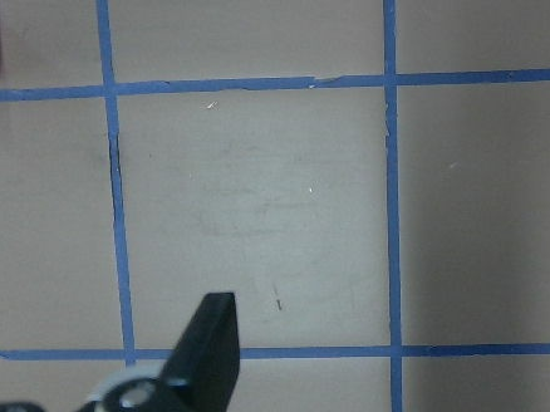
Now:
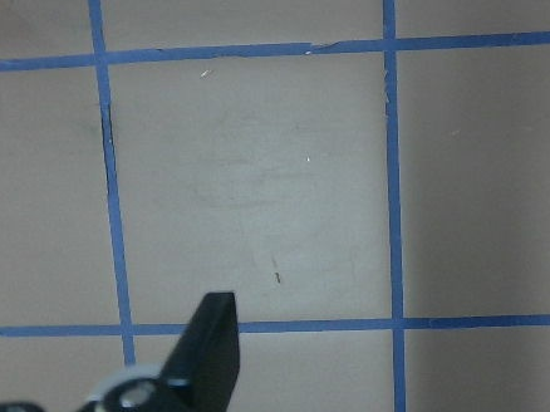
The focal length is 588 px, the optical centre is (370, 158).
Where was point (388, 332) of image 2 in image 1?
[386, 359]
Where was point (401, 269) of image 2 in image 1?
[399, 297]
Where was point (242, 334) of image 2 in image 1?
[243, 358]
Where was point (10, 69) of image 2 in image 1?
[21, 99]
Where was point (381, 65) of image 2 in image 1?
[381, 100]
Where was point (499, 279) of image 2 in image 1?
[495, 308]
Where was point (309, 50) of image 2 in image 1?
[312, 84]
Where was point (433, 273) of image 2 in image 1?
[431, 301]
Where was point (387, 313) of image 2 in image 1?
[386, 340]
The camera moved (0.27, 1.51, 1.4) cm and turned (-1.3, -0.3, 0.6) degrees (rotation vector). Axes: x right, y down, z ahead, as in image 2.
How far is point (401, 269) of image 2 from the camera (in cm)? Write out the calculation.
In image 1: (399, 297)
Lens distortion: small
With the camera's turn undone = (399, 297) rotated by (1.3, 0.3, -0.6) degrees = (403, 283)
Disparity in y = 283 - 269 = 14 px
Pixels from centre = 283 - 158 = 125 px
Depth = (focal length × move down - pixels from centre × move ahead) / disparity = (588 × 1.51 - 125 × 1.4) / 14 = (887.88 - 175) / 14 = 712.88 / 14 = 50.9 cm
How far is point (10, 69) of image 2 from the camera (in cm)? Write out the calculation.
In image 1: (21, 99)
Lens distortion: small
With the camera's turn undone = (21, 99) rotated by (1.3, 0.3, -0.6) degrees = (24, 89)
Disparity in y = 89 - 69 = 20 px
Pixels from centre = 89 - 158 = -69 px
Depth = (focal length × move down - pixels from centre × move ahead) / disparity = (588 × 1.51 - (-69) × 1.4) / 20 = (887.88 - (-96.6)) / 20 = 984.48 / 20 = 49.2 cm
